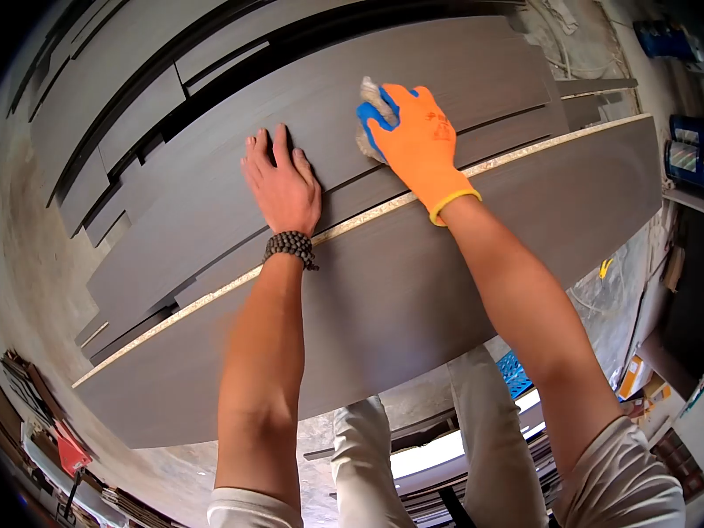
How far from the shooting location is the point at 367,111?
1.012 feet

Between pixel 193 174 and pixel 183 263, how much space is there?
0.165 metres

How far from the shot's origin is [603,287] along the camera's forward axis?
930 mm

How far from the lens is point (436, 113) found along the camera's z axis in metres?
0.274

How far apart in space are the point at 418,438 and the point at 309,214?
3.911 ft

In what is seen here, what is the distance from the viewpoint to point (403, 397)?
3.269ft

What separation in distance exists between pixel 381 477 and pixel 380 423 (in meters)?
0.188

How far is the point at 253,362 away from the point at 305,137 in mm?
330

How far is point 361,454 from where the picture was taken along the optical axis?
0.467 metres

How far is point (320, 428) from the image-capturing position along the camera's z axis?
3.339 ft

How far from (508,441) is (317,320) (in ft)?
1.489

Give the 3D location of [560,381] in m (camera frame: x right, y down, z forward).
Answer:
(0.195, 0.111, 0.180)

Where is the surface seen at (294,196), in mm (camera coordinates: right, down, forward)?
(-80, -93, 362)

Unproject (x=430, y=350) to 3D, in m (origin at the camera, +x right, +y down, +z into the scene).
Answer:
(0.182, 0.201, 0.592)

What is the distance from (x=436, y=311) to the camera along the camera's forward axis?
0.549 m

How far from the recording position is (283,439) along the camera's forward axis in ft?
0.702

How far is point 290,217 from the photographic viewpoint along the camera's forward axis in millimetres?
373

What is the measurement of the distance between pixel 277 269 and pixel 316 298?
19.0cm
